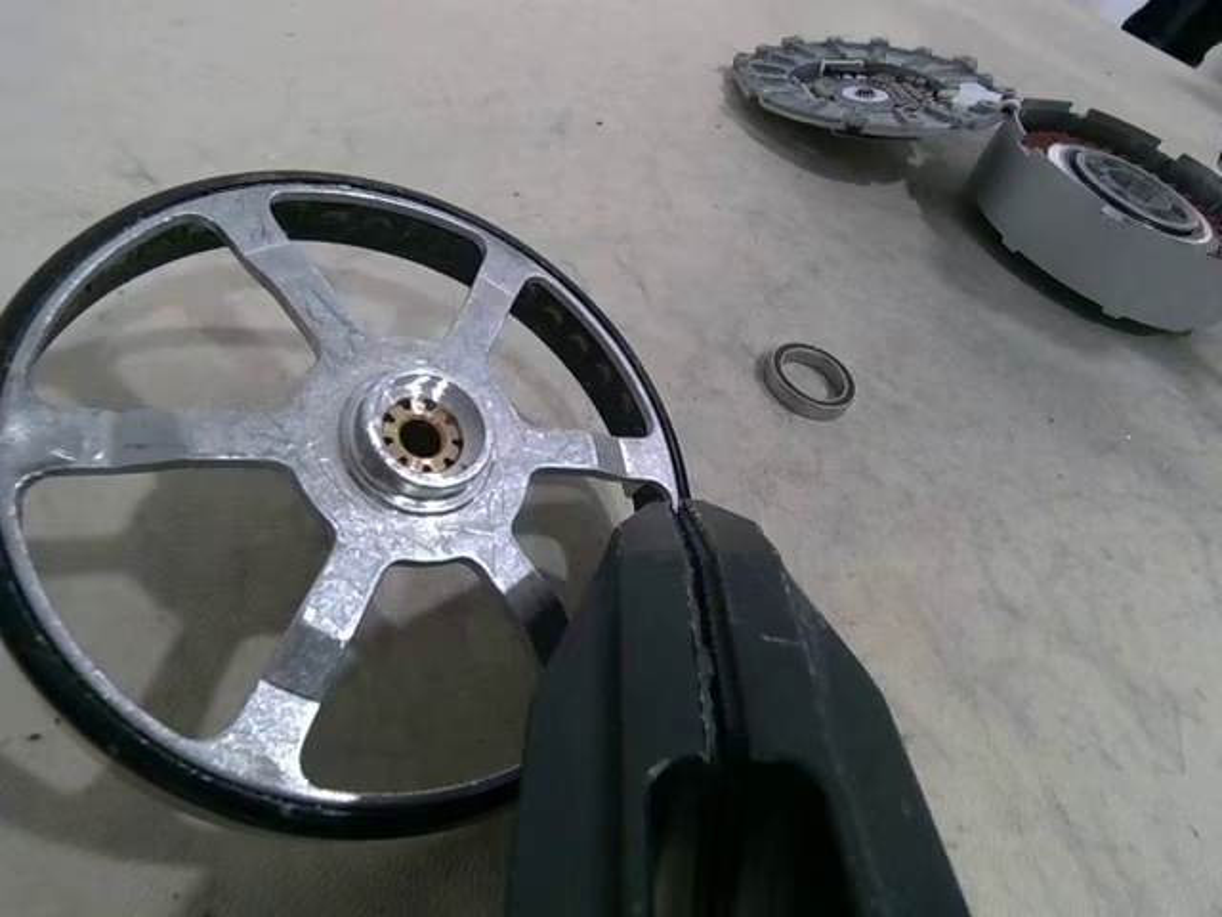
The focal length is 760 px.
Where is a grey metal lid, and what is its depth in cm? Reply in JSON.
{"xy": [871, 86], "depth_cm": 24.2}
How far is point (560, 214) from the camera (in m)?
0.175
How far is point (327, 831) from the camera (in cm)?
7.4
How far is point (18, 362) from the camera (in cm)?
7.8
